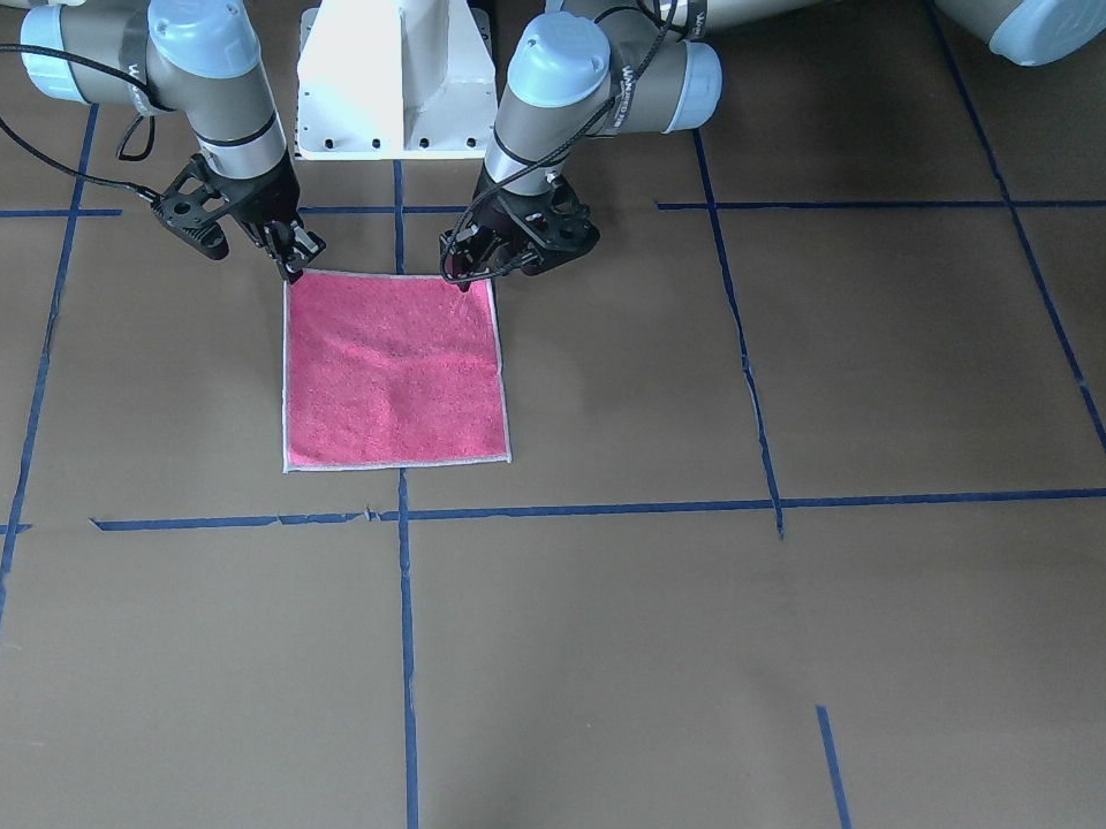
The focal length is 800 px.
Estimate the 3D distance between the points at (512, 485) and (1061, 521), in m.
0.60
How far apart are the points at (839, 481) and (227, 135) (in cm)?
71.8
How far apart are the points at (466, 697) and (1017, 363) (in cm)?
75.8
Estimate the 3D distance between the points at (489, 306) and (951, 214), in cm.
62.4
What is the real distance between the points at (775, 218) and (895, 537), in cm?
42.4
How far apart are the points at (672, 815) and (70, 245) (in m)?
0.90
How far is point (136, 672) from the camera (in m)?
0.76
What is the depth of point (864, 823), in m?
0.73
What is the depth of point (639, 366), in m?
0.92
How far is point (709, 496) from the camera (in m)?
0.85
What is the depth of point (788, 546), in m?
0.84
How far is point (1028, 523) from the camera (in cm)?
85.8
